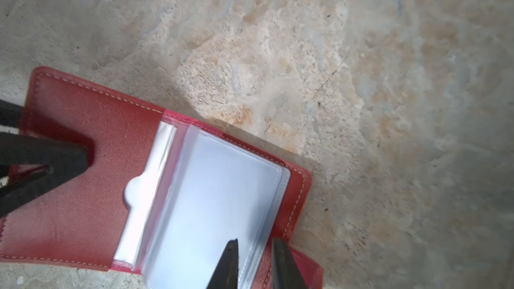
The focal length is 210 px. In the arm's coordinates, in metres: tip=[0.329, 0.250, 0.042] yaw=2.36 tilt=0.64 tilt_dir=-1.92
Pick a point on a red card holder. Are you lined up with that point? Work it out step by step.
Red card holder: at (64, 230)
Going straight down, the gripper lands at: (264, 236)
Offset right in the picture ≈ -0.114 m
Offset up in the picture ≈ 0.003 m
Picture right, in the arm's axes = (cos(yaw), sin(yaw)) = (cos(2.36), sin(2.36)) = (-0.710, 0.704)
Picture up, in the arm's axes = (-sin(yaw), cos(yaw)) = (-0.704, -0.710)
Move = offset right * picture right + offset up * picture up = -0.114 * (-0.710, 0.704) + 0.003 * (-0.704, -0.710) = (0.079, -0.082) m
Target = tip + move = (0.329, 0.250) + (0.079, -0.082) = (0.408, 0.168) m
Distance to move = sqrt(0.079^2 + (-0.082)^2) = 0.114 m
Lined up (within 0.02 m)? 0.114 >= 0.02, so no
